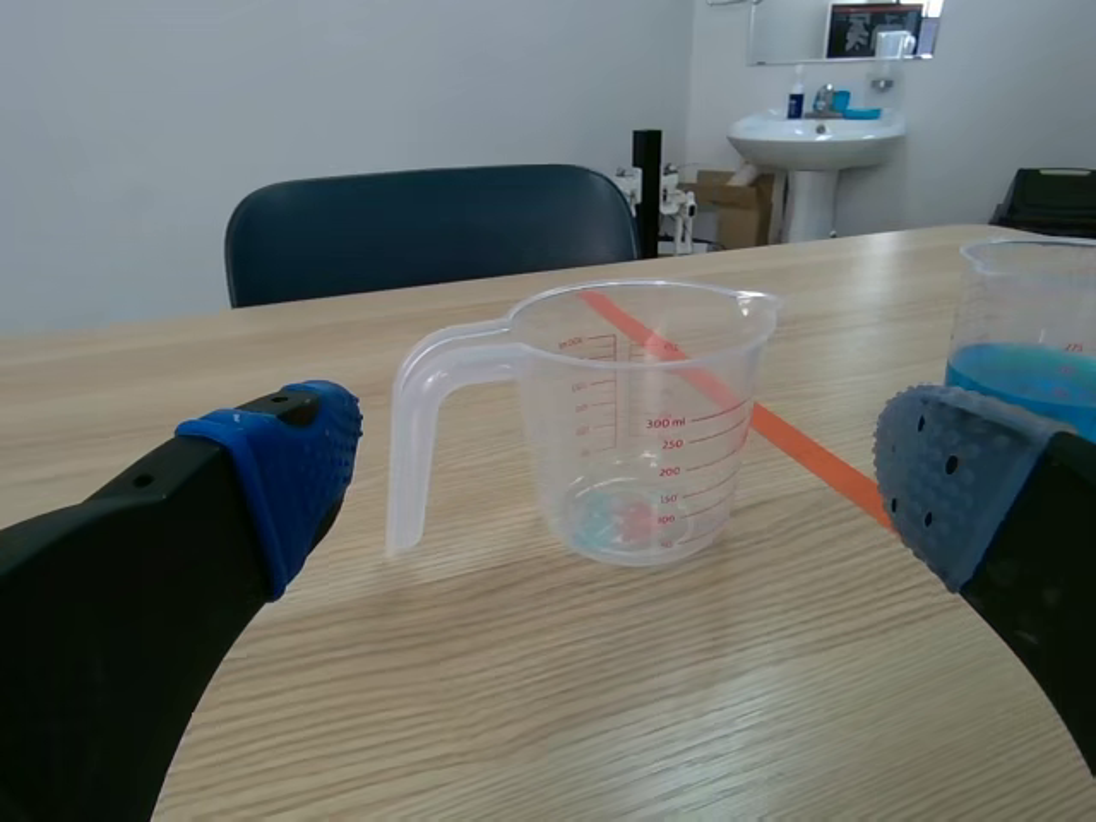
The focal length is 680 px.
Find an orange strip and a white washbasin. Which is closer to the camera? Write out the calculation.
Orange strip: pixel (824, 463), depth ≈ 31.5 cm
White washbasin: pixel (774, 141), depth ≈ 212.7 cm
Depths: 31.5 < 212.7
Answer: orange strip
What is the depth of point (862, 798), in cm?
16.9
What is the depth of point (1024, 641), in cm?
8.5
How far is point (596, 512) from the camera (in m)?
0.236
